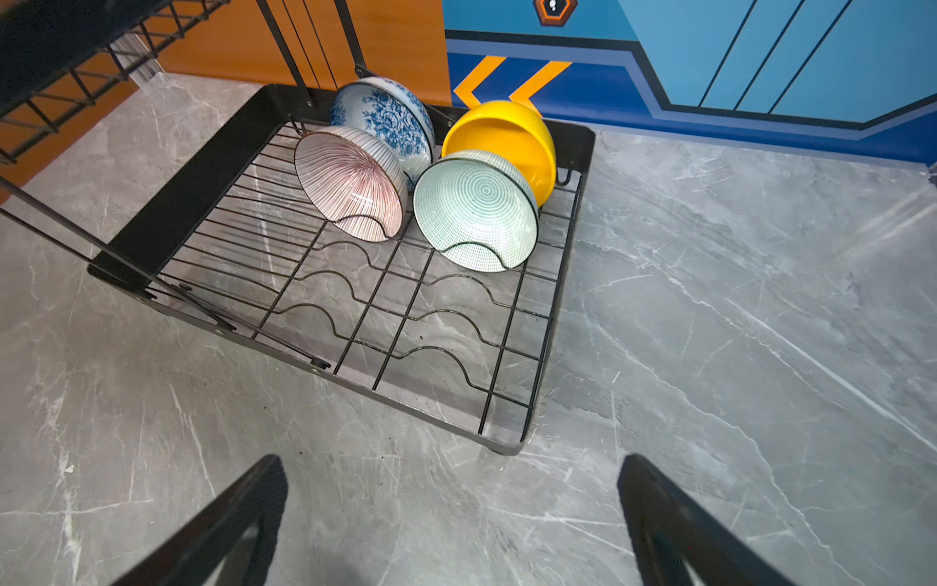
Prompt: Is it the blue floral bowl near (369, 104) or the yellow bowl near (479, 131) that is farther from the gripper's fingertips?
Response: the blue floral bowl

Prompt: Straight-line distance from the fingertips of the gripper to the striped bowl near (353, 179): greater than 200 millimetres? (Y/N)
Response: Y

